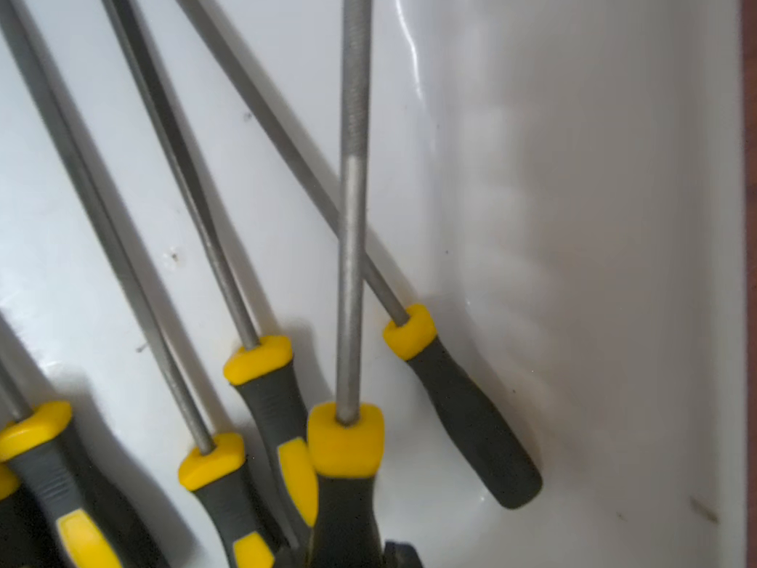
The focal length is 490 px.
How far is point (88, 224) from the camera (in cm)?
10.5
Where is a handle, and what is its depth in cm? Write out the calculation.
Pixel: (471, 418)
Opposite edges: (404, 324), (528, 501)
Apparent size = √((528 − 404)² + (501 − 324)²) = 216 px
Actual size ≈ 5.8 cm
Depth = focal length × actual size ÷ apparent size = 490 × 5.8 ÷ 216 = 13.2 cm
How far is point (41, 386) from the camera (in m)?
0.113
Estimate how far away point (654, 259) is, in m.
0.083
